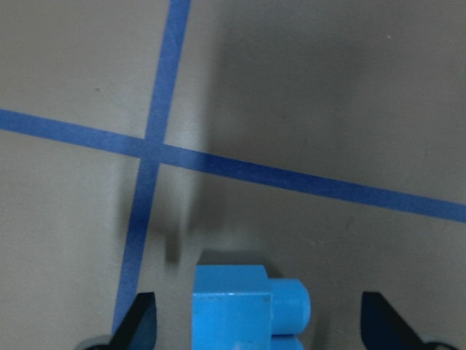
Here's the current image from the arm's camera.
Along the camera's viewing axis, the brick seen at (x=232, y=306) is 16 centimeters out.
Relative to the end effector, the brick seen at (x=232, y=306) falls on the left.
